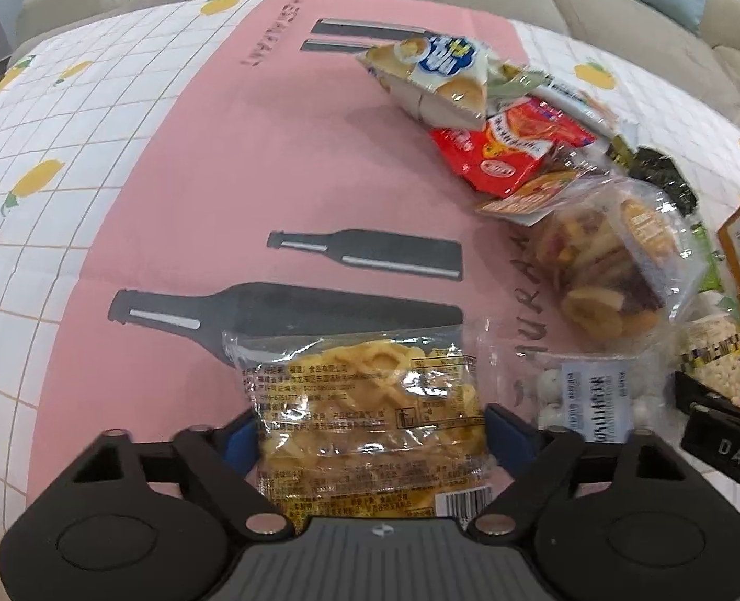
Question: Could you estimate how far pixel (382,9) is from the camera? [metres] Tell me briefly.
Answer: From where the picture was taken, pixel (382,9) is about 0.34 metres away.

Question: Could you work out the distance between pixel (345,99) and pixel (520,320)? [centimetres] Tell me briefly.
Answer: Straight-line distance, pixel (345,99) to pixel (520,320): 19 centimetres.

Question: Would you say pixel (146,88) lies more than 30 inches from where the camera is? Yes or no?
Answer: no

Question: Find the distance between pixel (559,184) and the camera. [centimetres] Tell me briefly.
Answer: The distance between the lens and pixel (559,184) is 18 centimetres.

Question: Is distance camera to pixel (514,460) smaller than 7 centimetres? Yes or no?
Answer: no

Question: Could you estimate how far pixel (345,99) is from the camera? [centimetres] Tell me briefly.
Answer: Seen from the camera, pixel (345,99) lies at a depth of 25 centimetres.

